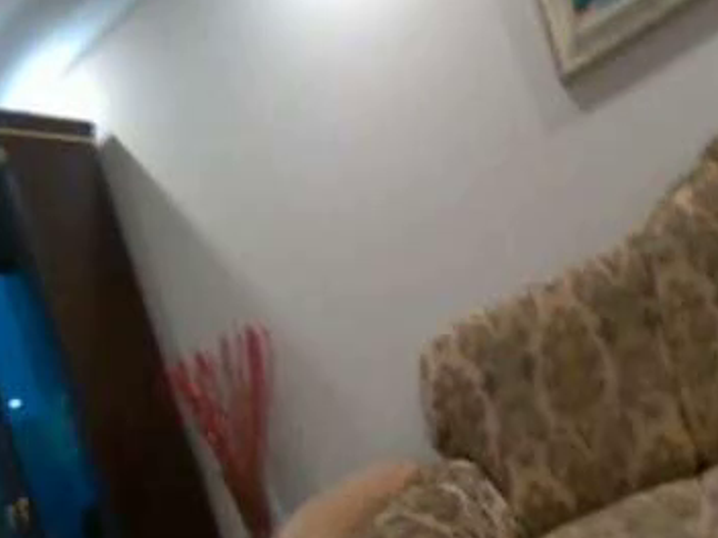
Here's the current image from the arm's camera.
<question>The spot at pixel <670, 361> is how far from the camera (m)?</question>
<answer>Roughly 1.633 m.</answer>
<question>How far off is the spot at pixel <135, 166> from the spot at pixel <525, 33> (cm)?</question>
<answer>Roughly 162.6 cm.</answer>
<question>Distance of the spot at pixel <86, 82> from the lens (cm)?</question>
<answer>Roughly 298.8 cm.</answer>
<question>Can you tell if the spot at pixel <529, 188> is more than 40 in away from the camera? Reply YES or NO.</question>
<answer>YES.</answer>
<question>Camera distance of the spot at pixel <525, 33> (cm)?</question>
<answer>Roughly 213.0 cm.</answer>
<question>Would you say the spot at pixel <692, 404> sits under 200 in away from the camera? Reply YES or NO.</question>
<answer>YES.</answer>
